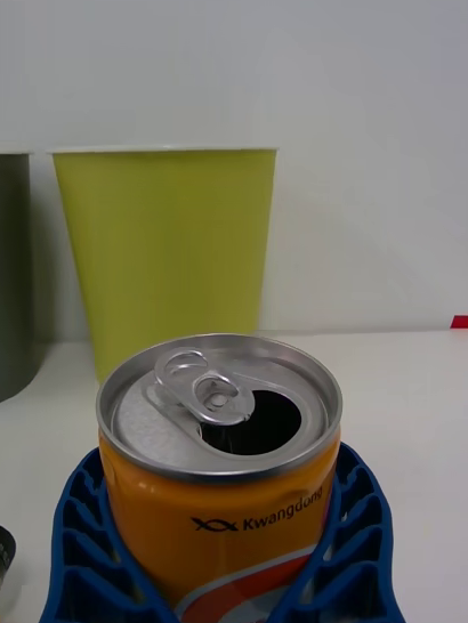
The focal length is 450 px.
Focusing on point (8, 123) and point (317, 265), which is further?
point (317, 265)

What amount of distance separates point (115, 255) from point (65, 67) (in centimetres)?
24.0

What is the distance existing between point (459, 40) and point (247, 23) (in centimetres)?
22.7

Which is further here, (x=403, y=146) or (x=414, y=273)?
(x=414, y=273)

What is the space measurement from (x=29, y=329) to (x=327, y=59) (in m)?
0.417

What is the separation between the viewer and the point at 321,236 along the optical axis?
534mm

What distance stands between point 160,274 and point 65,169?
0.355ft

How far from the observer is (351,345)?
54.8cm

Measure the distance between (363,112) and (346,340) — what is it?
10.43 inches

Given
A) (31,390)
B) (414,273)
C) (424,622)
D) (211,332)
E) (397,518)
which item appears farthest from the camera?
(414,273)

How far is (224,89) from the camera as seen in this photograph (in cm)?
46.3

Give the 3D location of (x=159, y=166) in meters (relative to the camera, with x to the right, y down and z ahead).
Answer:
(-0.052, -0.102, 0.308)

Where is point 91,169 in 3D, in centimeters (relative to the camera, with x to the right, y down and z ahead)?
(-10.3, -10.3, 31.7)

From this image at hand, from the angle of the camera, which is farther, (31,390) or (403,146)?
(403,146)

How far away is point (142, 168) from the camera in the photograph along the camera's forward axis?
30.9 cm

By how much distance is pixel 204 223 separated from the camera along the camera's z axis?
33.9cm

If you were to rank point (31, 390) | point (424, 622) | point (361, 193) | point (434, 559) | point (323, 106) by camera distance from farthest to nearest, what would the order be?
point (361, 193)
point (323, 106)
point (31, 390)
point (434, 559)
point (424, 622)

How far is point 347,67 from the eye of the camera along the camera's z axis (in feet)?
1.529

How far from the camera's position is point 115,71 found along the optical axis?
0.446 m

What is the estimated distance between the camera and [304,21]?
1.460 ft

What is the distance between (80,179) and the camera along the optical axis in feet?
1.074

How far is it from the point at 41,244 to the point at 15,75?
17.7cm

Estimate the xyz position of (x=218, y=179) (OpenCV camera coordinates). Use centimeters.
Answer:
(-1.1, -9.7, 32.6)
